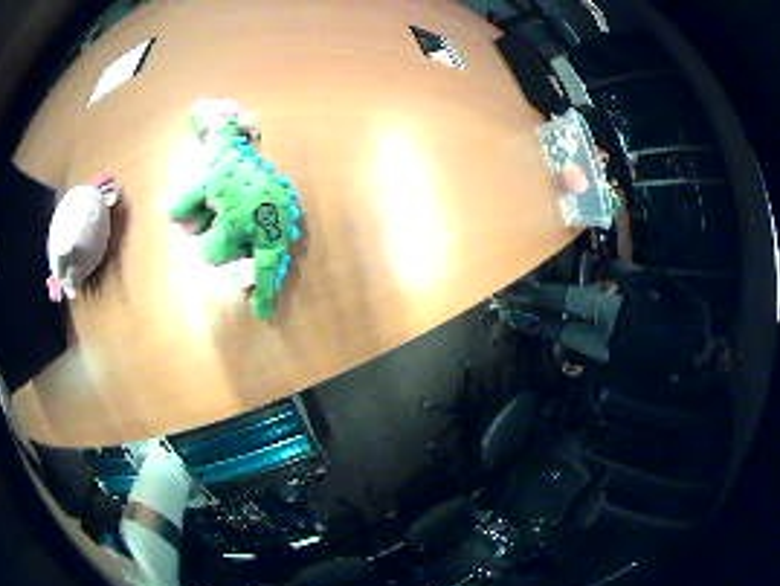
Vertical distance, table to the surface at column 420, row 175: 0 millimetres
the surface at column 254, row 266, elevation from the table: 44 millimetres
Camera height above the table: 294 millimetres
